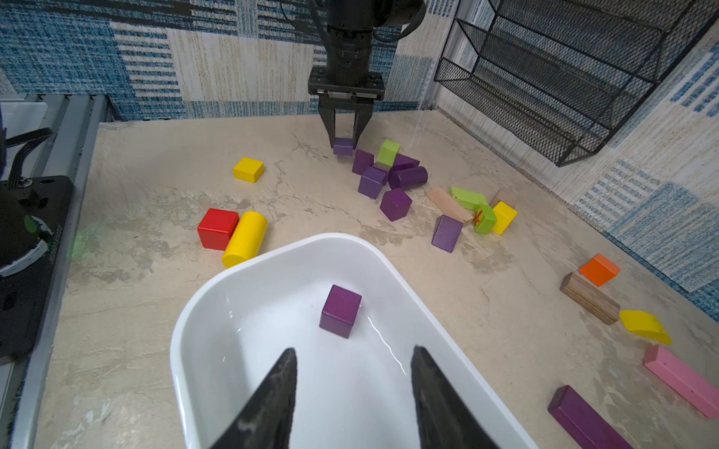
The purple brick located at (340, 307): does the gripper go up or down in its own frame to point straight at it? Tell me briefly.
Move the gripper down.

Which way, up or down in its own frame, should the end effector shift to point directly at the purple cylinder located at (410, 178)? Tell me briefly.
It's down.

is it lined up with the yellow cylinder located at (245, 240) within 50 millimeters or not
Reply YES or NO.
NO.

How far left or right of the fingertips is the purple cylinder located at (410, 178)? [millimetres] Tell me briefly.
From here, 83 millimeters right.

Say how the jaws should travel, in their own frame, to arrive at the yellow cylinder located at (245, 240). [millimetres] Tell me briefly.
Move 112 millimeters left, 41 millimeters down and 157 millimeters forward.

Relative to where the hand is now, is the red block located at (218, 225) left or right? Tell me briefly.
The answer is left.

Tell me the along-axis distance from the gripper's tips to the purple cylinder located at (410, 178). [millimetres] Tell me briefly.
It's 322 millimeters.

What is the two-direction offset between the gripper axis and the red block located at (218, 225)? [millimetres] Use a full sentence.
It's 142 millimeters left and 29 millimeters down in the gripper's frame.

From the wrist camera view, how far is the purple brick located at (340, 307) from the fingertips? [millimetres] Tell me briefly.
That's about 130 millimeters.

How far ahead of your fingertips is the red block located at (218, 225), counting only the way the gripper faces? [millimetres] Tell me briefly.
Still 166 millimeters.

